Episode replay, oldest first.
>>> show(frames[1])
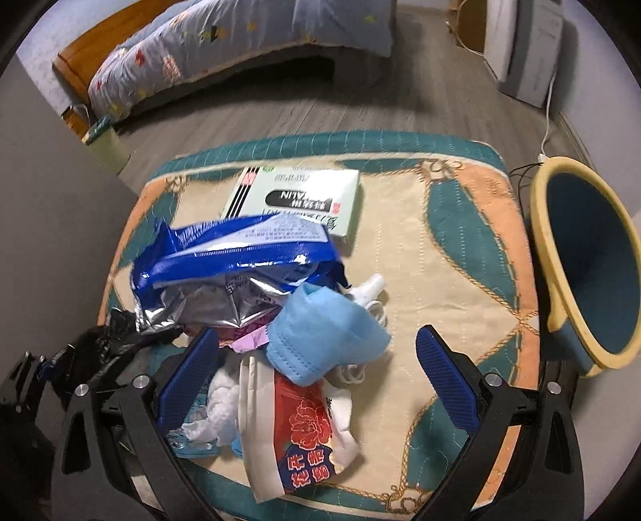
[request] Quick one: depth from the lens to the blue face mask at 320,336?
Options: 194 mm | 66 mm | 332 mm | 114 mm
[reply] 114 mm
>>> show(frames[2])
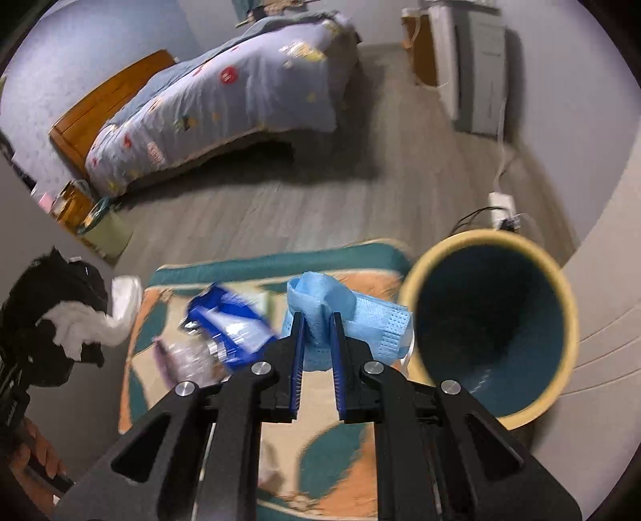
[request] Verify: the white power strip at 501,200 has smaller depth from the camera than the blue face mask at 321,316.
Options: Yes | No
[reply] No
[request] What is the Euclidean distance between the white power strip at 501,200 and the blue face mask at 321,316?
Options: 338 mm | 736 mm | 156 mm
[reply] 736 mm
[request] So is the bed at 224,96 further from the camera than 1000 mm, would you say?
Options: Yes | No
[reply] No
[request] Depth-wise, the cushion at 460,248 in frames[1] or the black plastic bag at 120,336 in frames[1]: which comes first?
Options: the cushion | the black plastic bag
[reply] the black plastic bag
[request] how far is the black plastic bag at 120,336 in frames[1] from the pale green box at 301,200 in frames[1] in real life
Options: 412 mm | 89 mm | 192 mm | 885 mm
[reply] 192 mm
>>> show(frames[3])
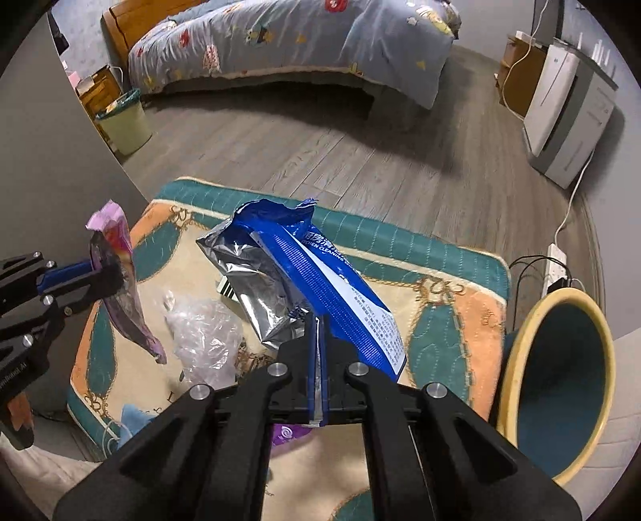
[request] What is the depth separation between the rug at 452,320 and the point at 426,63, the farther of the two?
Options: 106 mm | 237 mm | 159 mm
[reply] 237 mm
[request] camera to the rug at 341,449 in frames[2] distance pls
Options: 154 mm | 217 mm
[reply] 217 mm
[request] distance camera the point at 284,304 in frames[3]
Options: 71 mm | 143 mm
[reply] 143 mm
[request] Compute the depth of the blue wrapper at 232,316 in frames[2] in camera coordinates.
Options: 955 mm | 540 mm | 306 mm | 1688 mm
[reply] 306 mm
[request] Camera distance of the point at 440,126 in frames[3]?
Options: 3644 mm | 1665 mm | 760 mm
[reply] 760 mm
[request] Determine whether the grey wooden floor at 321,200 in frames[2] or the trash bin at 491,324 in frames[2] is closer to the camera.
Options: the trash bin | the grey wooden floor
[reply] the trash bin
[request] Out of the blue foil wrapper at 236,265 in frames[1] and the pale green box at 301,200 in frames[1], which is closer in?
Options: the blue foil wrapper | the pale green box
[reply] the blue foil wrapper
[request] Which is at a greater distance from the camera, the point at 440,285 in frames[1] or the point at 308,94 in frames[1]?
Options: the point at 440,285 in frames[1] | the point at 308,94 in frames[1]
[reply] the point at 308,94 in frames[1]
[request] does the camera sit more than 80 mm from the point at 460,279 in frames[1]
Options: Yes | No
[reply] Yes
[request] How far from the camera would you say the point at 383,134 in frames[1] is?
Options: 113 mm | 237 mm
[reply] 237 mm
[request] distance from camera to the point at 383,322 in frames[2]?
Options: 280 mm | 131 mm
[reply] 131 mm
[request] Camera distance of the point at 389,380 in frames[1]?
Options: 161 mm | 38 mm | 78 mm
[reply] 161 mm
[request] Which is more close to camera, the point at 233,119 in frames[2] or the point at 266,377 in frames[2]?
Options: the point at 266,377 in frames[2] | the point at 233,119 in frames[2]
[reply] the point at 266,377 in frames[2]
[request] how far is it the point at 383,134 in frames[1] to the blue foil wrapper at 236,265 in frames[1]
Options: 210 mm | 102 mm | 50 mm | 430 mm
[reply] 210 mm
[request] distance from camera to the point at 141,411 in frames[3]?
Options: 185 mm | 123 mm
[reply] 185 mm
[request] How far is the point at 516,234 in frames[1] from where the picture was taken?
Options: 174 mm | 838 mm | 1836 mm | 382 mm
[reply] 174 mm
